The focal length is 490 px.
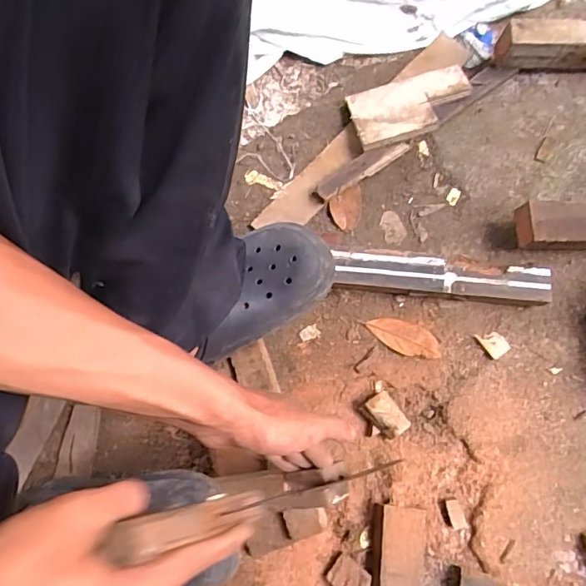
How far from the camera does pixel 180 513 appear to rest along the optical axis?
27.1 centimetres

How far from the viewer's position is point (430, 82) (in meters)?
0.734

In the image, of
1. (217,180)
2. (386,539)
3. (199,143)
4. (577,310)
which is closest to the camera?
(199,143)

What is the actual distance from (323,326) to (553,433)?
0.327m

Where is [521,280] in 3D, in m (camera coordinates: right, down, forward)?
(0.301, -0.017, 0.651)

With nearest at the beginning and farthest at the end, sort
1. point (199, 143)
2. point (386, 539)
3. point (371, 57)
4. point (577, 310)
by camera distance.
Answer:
point (199, 143) < point (386, 539) < point (577, 310) < point (371, 57)

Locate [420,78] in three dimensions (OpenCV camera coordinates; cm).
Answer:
(19.3, -32.4, 74.6)

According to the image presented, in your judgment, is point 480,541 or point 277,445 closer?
point 277,445

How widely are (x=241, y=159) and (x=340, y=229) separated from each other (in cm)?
18.8

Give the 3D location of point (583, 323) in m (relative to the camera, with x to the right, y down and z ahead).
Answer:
(0.395, 0.041, 0.672)

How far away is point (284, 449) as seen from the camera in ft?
1.199

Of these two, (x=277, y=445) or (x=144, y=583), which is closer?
(x=144, y=583)

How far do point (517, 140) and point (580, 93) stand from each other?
0.128 meters

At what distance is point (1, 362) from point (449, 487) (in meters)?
0.564

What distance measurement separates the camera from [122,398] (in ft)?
1.042

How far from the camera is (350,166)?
722mm

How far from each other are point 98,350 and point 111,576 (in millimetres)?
122

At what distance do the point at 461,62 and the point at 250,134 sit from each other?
348mm

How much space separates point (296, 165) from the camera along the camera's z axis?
749 millimetres

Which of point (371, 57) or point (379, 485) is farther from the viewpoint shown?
point (371, 57)

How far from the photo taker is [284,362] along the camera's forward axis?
2.215 ft

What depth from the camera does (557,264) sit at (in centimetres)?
69.2

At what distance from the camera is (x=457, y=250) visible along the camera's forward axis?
70.1 cm
